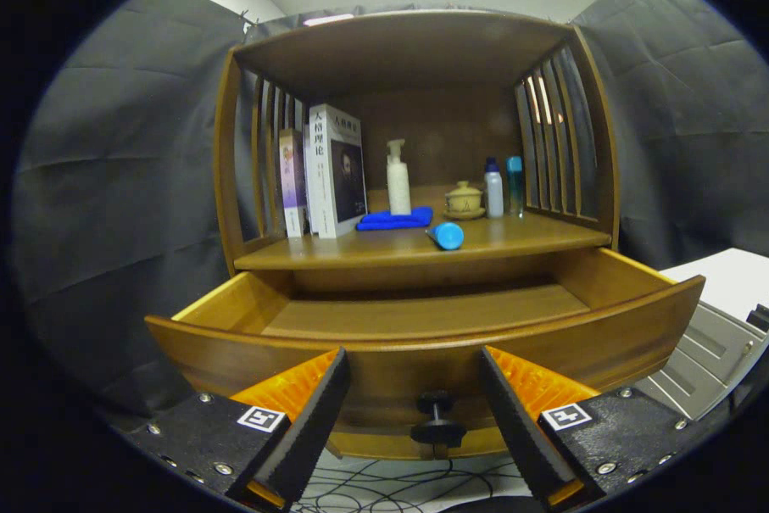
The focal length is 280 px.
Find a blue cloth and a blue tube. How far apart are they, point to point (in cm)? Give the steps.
Blue cloth: at (380, 220), depth ≈ 52.1 cm
Blue tube: at (448, 233), depth ≈ 32.6 cm
Offset across the image ≈ 10.7 cm
Depth offset = 52.1 - 32.6 = 19.5 cm
Total distance = √(offset across the image² + depth offset²) = √(10.7² + 19.5²) = 22.2 cm
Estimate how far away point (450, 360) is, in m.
0.150
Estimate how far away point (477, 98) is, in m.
0.604
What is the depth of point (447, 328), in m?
0.344
